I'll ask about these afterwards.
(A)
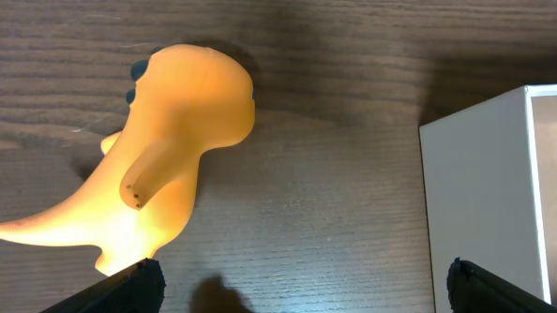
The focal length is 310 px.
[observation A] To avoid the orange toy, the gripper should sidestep right.
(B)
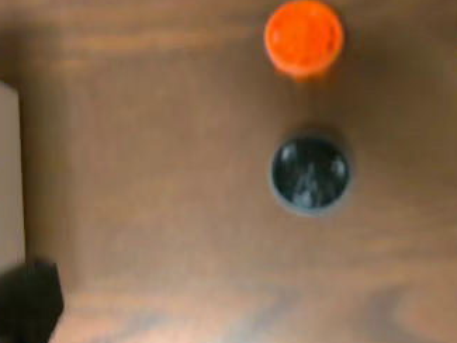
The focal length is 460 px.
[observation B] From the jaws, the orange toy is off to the right as seen in the photo.
